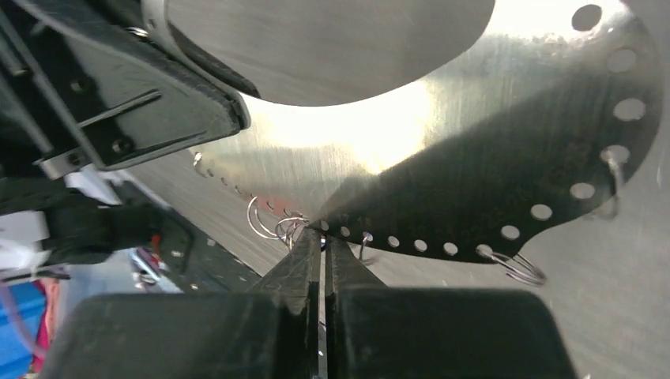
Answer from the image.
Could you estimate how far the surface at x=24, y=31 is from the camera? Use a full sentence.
The estimated depth of the surface at x=24, y=31 from the camera is 13.3 centimetres.
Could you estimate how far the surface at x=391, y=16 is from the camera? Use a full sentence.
The estimated depth of the surface at x=391, y=16 from the camera is 29.4 centimetres.
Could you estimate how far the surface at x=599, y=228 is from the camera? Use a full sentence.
The estimated depth of the surface at x=599, y=228 from the camera is 22.5 centimetres.
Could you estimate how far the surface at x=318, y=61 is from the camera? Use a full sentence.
The estimated depth of the surface at x=318, y=61 from the camera is 33.8 centimetres.
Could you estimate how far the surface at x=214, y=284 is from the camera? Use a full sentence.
The estimated depth of the surface at x=214, y=284 from the camera is 44.2 centimetres.
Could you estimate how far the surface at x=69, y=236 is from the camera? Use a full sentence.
The estimated depth of the surface at x=69, y=236 from the camera is 39.2 centimetres.
